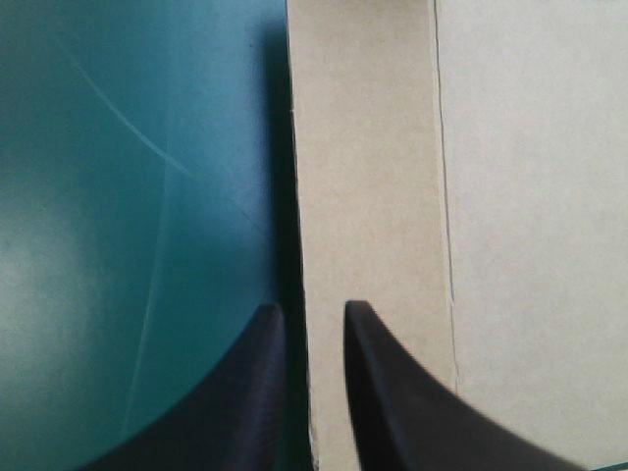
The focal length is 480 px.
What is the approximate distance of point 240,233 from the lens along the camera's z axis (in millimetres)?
244

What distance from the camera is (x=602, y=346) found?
293 mm

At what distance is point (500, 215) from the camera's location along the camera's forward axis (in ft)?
0.912

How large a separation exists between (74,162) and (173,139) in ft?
0.150

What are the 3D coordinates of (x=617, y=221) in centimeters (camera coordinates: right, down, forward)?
(18.5, 0.6, 29.5)

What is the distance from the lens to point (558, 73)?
28.6 cm

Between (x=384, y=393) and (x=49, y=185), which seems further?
(x=49, y=185)

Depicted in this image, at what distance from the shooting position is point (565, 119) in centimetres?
28.7

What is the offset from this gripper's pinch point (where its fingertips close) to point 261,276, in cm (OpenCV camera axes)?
(-2.6, 0.2, 12.7)

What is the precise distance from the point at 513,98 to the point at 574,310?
130 mm

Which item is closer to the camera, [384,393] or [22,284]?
[384,393]

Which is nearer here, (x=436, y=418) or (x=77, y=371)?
(x=436, y=418)

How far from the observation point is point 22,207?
223 mm

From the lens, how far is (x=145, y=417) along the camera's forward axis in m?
0.235

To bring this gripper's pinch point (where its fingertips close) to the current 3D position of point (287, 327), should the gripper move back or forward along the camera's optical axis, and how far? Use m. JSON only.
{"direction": "forward", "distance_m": 0.130}

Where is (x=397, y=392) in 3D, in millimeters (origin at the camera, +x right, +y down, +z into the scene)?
(14, 29, 77)

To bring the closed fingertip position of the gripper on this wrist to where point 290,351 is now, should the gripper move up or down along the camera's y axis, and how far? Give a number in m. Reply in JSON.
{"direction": "down", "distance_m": 0.041}

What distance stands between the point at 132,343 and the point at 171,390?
0.096ft

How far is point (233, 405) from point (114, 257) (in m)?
0.177

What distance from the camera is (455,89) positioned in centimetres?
27.2

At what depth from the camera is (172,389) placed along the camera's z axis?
0.780 feet

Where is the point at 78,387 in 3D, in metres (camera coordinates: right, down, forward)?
(-0.108, 0.082, 0.229)

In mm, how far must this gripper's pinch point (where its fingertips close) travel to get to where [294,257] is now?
131

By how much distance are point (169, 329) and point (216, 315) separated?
0.023 meters

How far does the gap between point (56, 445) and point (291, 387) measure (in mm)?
112
